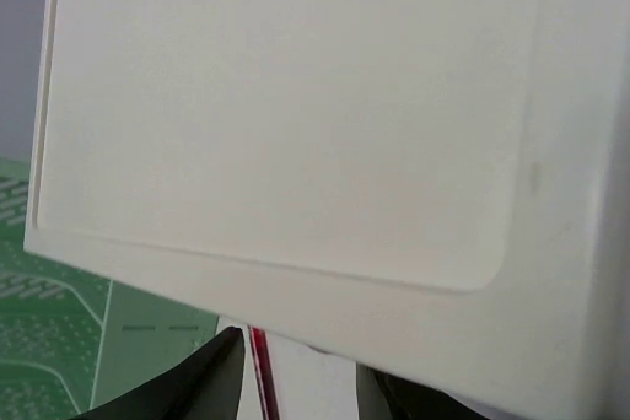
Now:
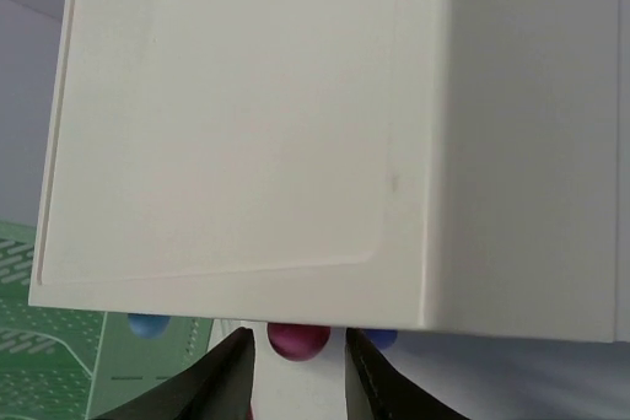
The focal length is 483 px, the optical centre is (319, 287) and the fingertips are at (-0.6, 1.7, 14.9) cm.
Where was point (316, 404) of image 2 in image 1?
[342, 364]
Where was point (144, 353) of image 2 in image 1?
[156, 303]
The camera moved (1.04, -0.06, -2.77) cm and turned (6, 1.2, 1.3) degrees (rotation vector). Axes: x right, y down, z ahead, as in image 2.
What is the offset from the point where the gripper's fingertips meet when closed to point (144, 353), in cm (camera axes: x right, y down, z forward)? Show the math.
Same point in image 1: (156, 303)
Lens distortion: small
With the camera's turn undone = (156, 303) rotated by (-6, -1.2, -1.3) degrees = (144, 358)
Shift in y = 358 - 353 = 5 px, too small to triangulate
Depth by eye ≈ 37.8 cm
Right of the camera = (x - centre x) · depth / focal length = (144 - 319) · 37.8 / 483 = -13.7 cm
Down from the camera = (y - centre y) · depth / focal length = (353 - 287) · 37.8 / 483 = 5.2 cm
From the fingertips = (right, down, depth) - fingertips = (-13.7, 5.2, 37.8) - (-0.6, 1.7, 14.9) = (-13.1, 3.5, 22.9) cm
If I closed now, would that point be between the fingertips? no
